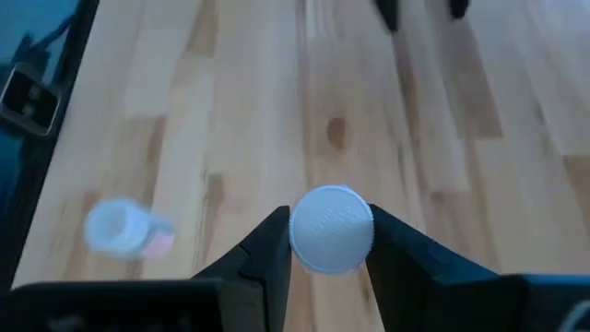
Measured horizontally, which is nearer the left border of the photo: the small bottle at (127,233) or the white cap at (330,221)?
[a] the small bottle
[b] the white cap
a
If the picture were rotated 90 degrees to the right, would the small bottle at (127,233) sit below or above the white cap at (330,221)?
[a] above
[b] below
a
